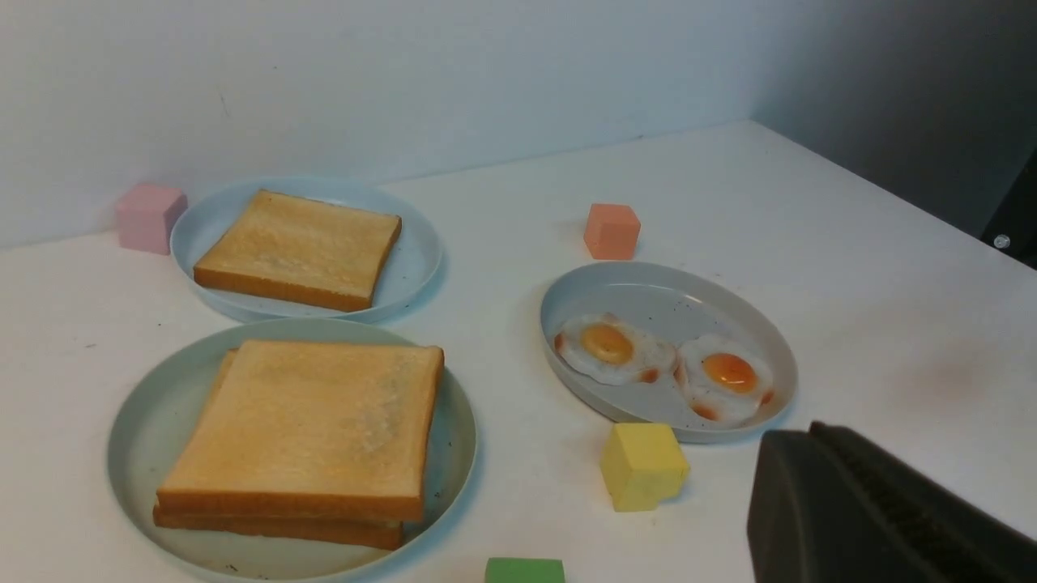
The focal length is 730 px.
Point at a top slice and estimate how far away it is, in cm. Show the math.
Location: (300, 252)
Edge pixels: (223, 236), (382, 267)
Size in pixels = √((382 − 223)² + (267 − 236)²) = 162 px
Physical size ≈ 11.3 cm
Depth = focal length × physical size ÷ size in pixels = 730 × 11.3 ÷ 162 = 50.9 cm
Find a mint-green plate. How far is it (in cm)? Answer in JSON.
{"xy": [224, 557], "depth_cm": 33.9}
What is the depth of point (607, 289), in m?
0.578
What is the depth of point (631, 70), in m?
0.777
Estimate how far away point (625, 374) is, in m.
0.493
